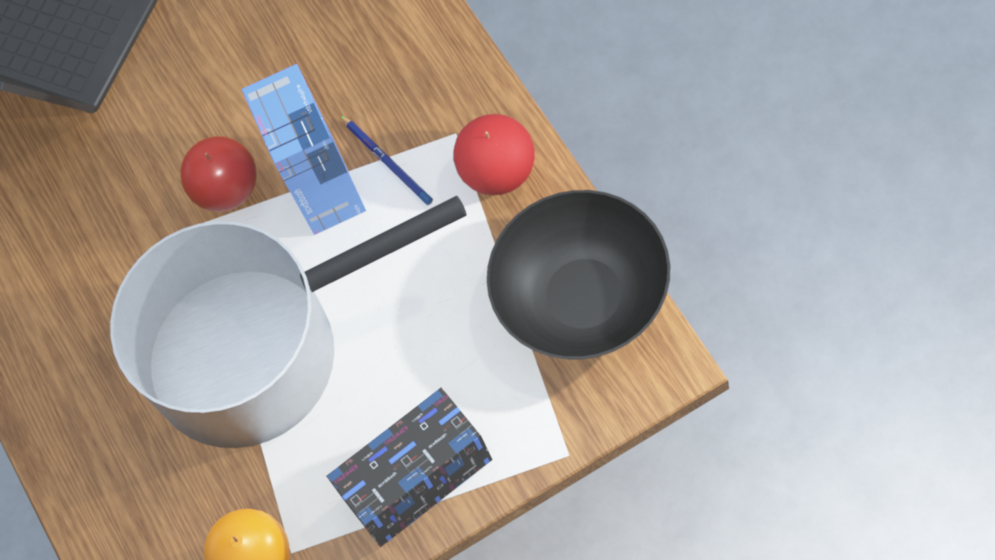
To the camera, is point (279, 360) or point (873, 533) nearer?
point (279, 360)

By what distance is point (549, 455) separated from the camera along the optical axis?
197.7 centimetres

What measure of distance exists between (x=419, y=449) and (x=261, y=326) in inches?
9.98

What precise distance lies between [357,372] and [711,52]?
1.185 metres

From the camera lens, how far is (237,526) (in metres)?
1.919

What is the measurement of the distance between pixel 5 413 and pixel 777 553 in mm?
1114

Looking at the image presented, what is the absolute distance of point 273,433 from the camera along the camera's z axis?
201.4cm

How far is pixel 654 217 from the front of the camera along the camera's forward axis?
2950 mm

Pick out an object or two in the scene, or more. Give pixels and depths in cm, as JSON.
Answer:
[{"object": "pencil", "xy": [388, 161], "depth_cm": 212.2}, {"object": "pot", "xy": [238, 325], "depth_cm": 207.8}]

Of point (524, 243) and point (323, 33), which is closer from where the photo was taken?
point (524, 243)

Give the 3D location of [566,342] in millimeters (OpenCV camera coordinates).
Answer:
(68, 62, 2009)

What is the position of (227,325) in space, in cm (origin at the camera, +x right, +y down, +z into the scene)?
(-27.7, 4.7, 208.0)

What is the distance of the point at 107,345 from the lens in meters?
2.098

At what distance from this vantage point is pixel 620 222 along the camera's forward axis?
203.2 centimetres

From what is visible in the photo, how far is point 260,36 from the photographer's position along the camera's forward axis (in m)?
2.219

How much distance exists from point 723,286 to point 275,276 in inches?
38.17

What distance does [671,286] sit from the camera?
9.525 feet

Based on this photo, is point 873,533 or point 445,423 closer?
point 445,423
